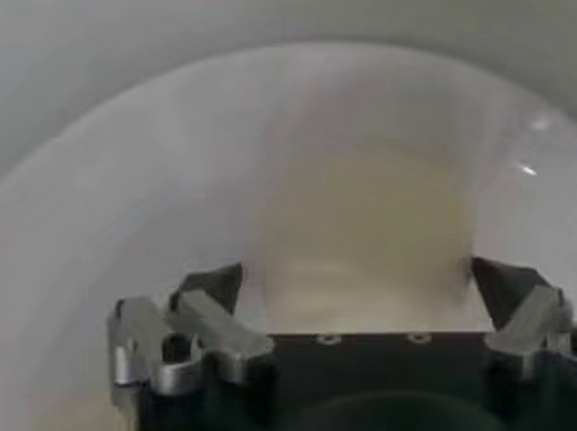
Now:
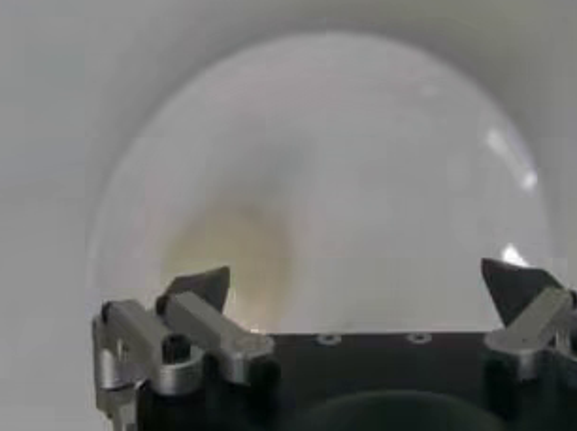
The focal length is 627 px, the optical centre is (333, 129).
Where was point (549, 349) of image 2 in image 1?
on the gripper
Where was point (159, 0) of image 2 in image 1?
out of view
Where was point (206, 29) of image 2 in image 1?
[75, 55]
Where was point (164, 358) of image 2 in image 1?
on the gripper
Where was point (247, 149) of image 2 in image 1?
[157, 265]
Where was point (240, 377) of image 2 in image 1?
on the gripper
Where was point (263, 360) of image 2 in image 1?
on the gripper
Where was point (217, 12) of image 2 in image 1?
[94, 25]
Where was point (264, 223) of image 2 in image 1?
hidden
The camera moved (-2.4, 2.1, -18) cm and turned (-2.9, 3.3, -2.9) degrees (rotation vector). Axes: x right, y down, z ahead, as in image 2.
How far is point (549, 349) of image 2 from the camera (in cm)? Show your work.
In image 1: it moves with the camera, so can't triangulate
Depth by eye: about 15.3 cm
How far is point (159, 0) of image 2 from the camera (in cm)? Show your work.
In image 1: out of view, so can't triangulate
Depth by eye: about 39.1 cm
